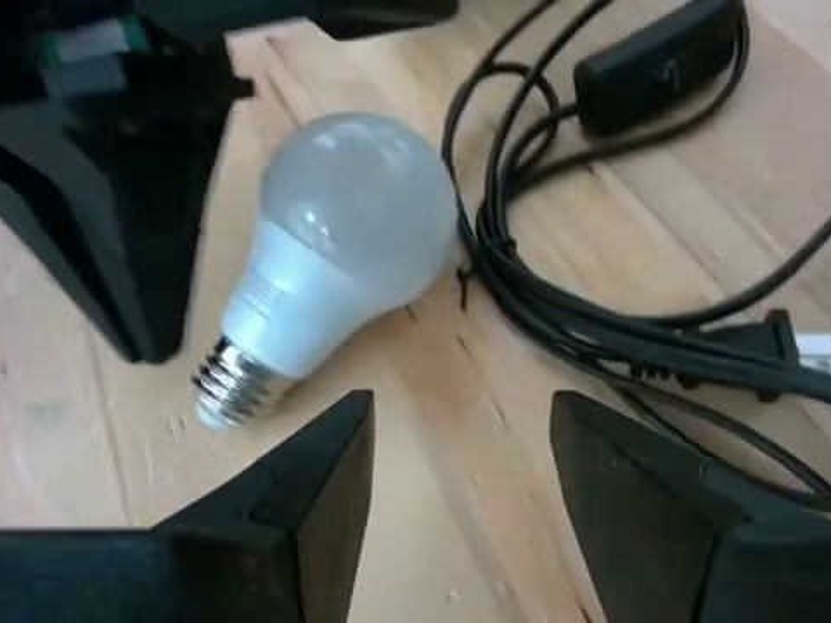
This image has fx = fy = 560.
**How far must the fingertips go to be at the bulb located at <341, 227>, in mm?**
56 millimetres

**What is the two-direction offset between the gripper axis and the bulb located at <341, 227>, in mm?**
left 28 millimetres, up 29 millimetres

